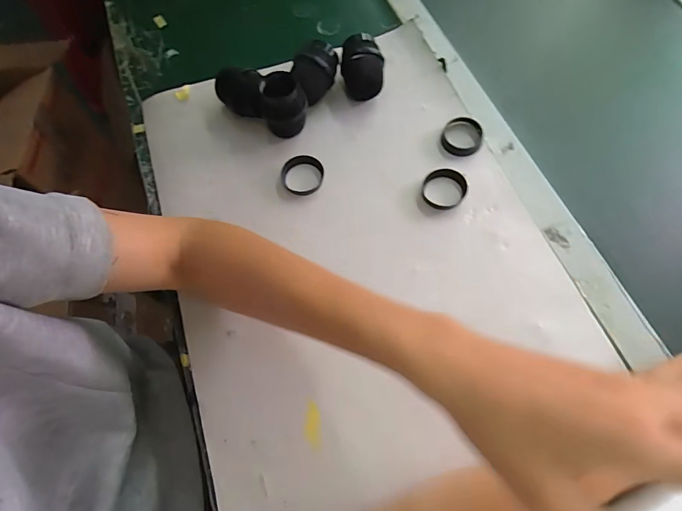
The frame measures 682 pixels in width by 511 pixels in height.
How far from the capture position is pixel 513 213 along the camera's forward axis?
38.6 centimetres

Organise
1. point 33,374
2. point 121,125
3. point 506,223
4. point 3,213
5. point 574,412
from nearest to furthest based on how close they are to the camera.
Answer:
point 574,412 < point 3,213 < point 33,374 < point 506,223 < point 121,125

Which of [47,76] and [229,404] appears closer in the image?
[229,404]

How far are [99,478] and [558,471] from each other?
0.360m

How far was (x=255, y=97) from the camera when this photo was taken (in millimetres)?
407

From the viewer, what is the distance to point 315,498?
29.7cm

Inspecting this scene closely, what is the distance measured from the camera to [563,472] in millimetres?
172

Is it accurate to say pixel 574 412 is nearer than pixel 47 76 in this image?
Yes

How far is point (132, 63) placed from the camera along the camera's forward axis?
0.504 meters

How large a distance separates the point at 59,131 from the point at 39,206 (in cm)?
71.2

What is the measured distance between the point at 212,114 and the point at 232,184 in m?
0.101

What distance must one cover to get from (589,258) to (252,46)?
20.32 inches

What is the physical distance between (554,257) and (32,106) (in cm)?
98.7

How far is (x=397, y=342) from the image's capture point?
20.9 centimetres

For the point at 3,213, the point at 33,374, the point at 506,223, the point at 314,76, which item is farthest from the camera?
the point at 314,76

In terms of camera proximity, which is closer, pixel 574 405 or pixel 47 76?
pixel 574 405

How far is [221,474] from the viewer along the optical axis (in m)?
0.306

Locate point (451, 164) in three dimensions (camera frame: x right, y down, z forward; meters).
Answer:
(0.114, -0.094, 0.405)

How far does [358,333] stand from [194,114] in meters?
0.362

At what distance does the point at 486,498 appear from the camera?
0.248 meters

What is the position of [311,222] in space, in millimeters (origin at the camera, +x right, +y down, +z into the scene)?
(-30, -34, 395)

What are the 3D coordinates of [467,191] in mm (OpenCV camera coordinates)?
(125, -63, 389)

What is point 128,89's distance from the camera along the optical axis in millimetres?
483
